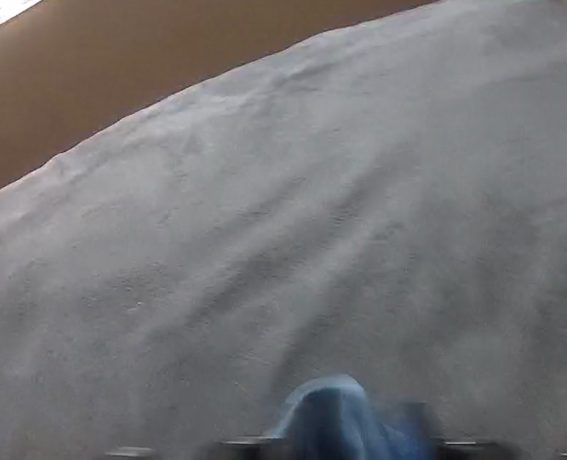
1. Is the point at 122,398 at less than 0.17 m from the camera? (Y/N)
N.
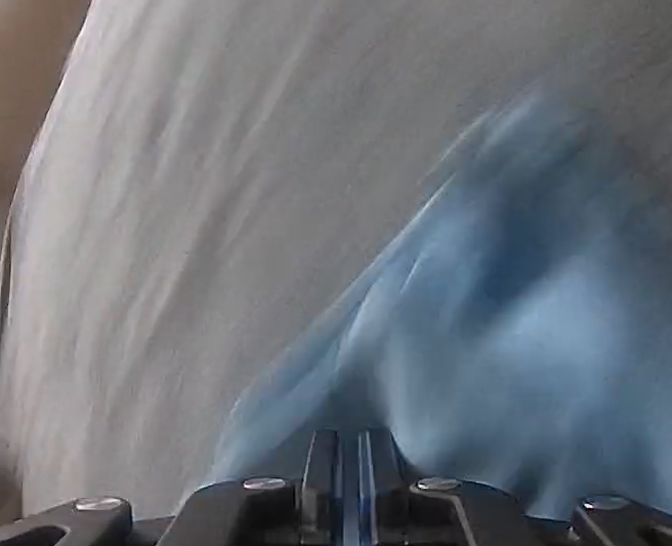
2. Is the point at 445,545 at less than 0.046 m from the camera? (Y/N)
N.
